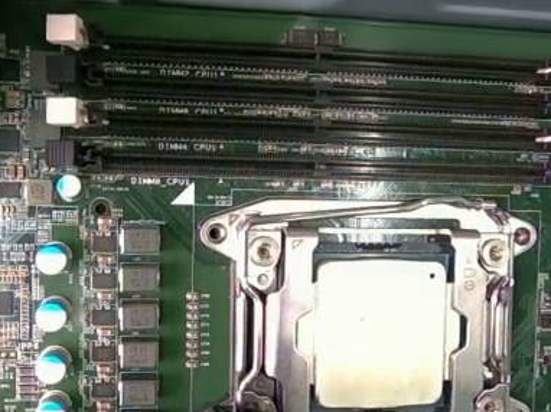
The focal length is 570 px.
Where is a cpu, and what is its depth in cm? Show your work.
Location: (384, 323)
Edge pixels: (377, 258), (377, 408)
Span in the image = 408 - 258 = 150 px
Actual span ~ 4.4 cm
Distance from the camera = focal length * actual span / span in the image = 570 * 4.4 / 150 = 16.7 cm
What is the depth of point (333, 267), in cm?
16.2
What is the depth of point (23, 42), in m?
0.157
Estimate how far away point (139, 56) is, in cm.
15.8
